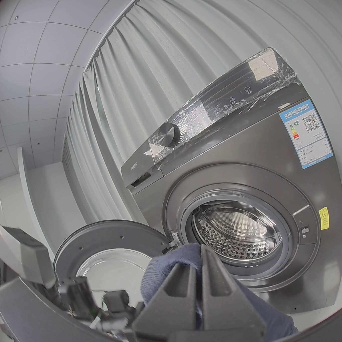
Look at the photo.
[request] what is distance of point <284, 272> to the camera
Use metres.
[reply] Roughly 0.206 m.
[request] Tell me how far into the scene point <111, 136> sits, measured from the camera. Use metres.
[reply] 1.393 m.
[request] Distance, point <284, 272> to point <124, 257> (metres)?
[reply] It comes to 0.470 m.
